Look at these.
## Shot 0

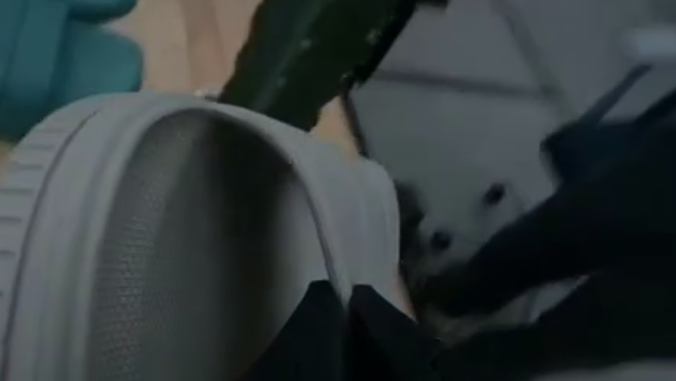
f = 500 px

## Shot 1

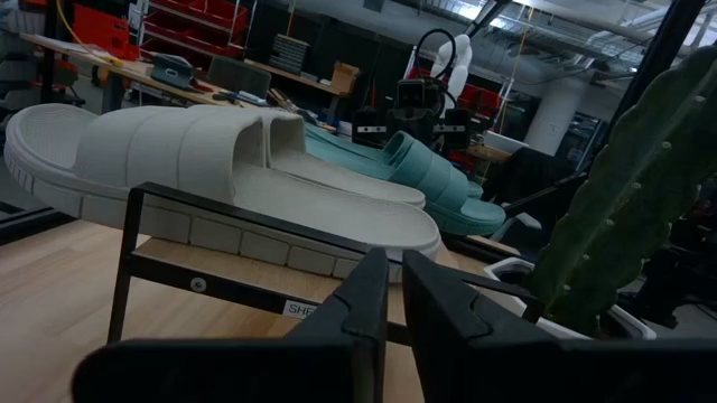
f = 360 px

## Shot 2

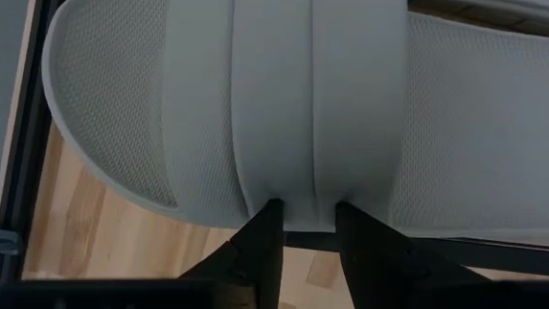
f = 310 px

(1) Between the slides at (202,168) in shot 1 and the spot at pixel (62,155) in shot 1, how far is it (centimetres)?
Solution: That's roughly 7.6 centimeters.
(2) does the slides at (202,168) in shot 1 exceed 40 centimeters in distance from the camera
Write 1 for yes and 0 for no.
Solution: 0
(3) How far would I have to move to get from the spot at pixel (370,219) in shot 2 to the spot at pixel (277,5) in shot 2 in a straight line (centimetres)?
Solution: About 7.5 centimeters.
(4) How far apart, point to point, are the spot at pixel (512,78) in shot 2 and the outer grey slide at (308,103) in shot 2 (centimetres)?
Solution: That's roughly 10.0 centimeters.
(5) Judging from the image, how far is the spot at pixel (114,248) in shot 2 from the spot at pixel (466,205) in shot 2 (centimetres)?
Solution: Around 30.8 centimeters, point to point.
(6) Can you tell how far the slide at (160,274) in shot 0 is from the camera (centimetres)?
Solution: Estimated at 11.9 centimeters.
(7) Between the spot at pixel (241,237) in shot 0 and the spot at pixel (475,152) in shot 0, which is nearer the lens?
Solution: The spot at pixel (241,237) in shot 0 is closest.
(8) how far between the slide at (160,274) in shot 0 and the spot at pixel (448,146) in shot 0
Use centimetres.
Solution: 204.9 centimeters
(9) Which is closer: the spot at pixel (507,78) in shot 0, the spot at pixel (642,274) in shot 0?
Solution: Looks like the spot at pixel (642,274) in shot 0.
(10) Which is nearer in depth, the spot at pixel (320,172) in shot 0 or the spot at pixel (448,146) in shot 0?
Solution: The nearer one is the spot at pixel (320,172) in shot 0.
